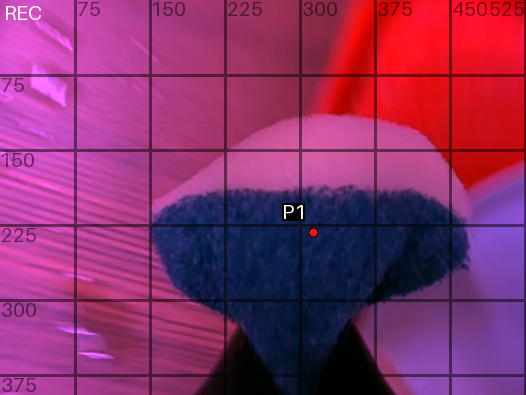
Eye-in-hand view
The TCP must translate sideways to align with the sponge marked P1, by 0.3 cm right.
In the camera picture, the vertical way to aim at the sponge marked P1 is up.
